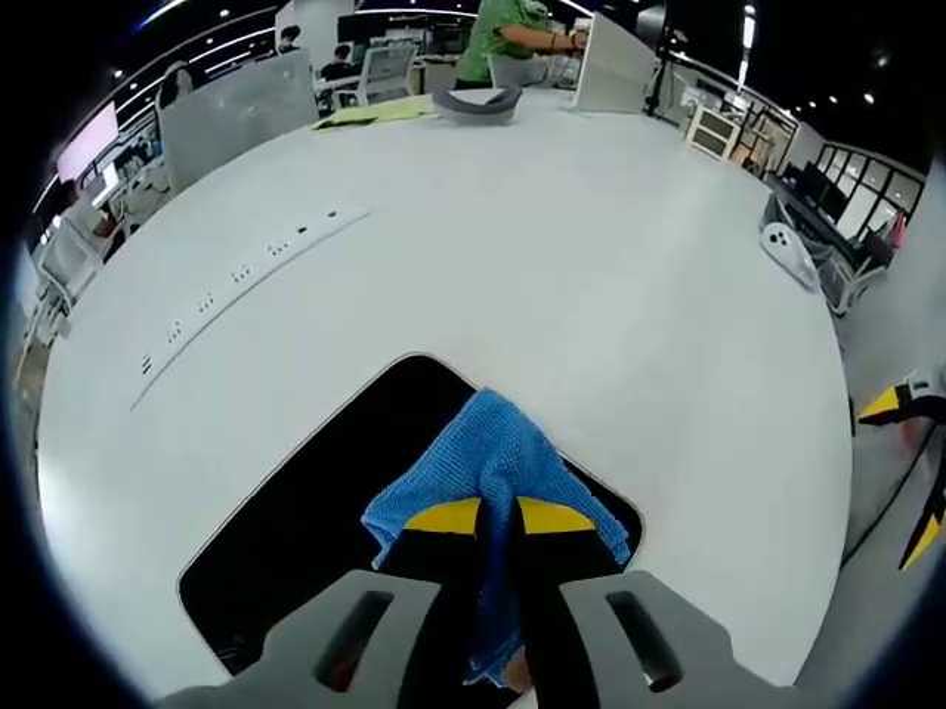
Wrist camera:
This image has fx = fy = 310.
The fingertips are 0.8 inches off the work surface.
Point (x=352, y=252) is 0.0 inches above the work surface.
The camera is 6.0 inches above the work surface.
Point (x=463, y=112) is 1.0 inches above the work surface.
